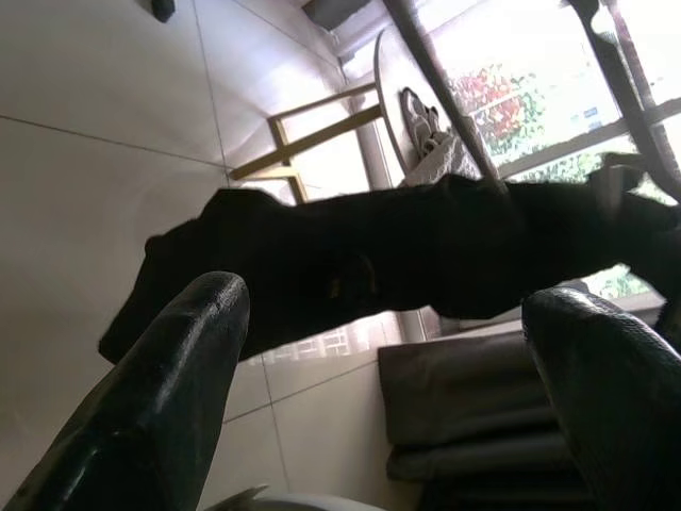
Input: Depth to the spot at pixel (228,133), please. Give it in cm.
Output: 107.2 cm.
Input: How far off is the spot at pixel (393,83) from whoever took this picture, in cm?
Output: 85.3 cm.
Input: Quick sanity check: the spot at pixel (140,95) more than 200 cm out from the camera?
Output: Nope.
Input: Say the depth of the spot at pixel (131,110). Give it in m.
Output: 0.868 m.
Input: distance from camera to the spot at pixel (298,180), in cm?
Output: 129.2 cm.
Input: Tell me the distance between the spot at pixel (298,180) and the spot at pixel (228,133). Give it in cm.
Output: 27.7 cm.
